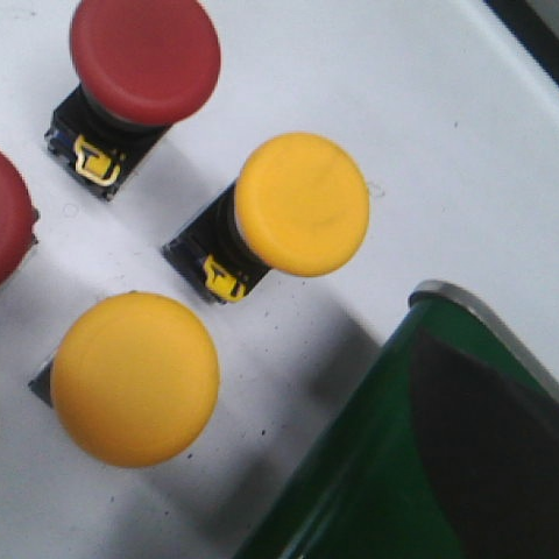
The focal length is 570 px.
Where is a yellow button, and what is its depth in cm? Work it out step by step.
Pixel: (135, 372)
Opposite edges: (75, 440), (197, 318)
Size in the image = √((197 - 75)² + (440 - 318)²) = 173 px
Real size ≈ 3.8 cm
Depth = focal length · real size / size in the image = 570 · 3.8 / 173 = 12.5 cm
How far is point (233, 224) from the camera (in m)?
0.163
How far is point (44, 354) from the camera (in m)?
0.196
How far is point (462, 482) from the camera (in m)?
0.100
